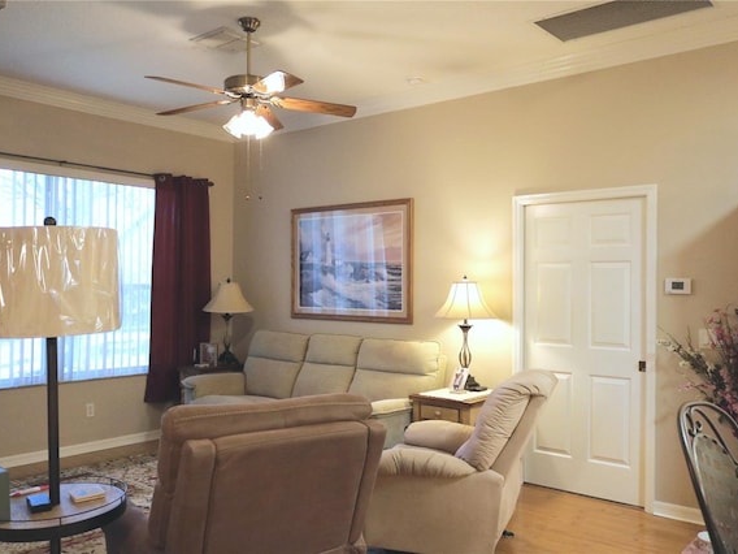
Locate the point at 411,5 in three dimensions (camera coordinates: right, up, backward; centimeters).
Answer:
(23, 149, -350)

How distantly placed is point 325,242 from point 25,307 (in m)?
3.77

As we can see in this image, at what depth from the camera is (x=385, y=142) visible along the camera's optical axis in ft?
17.4

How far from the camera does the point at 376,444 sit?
2359 mm

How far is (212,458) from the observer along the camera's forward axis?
1955 millimetres

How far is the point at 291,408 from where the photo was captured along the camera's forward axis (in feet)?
7.28

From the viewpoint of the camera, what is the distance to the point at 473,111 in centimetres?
477

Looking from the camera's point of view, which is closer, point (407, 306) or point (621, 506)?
point (621, 506)

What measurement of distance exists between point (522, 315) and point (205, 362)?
295cm

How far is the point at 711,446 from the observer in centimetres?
161

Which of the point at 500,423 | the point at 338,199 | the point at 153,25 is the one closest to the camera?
the point at 500,423

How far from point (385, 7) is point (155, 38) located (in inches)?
60.0

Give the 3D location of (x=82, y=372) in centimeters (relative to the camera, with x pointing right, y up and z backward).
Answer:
(-241, -80, -539)

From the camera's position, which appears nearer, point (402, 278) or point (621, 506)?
point (621, 506)

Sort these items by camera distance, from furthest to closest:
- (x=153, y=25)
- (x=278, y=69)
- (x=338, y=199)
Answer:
1. (x=338, y=199)
2. (x=278, y=69)
3. (x=153, y=25)

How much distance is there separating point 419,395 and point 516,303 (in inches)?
37.6

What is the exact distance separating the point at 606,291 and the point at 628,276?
173mm

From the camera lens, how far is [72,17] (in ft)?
12.2

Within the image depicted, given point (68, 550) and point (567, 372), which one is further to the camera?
point (567, 372)

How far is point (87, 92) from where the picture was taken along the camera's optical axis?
206 inches

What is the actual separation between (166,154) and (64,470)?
2.85 metres

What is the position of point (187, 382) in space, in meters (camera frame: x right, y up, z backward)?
(-1.49, -0.87, -5.27)

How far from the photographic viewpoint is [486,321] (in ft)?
15.3
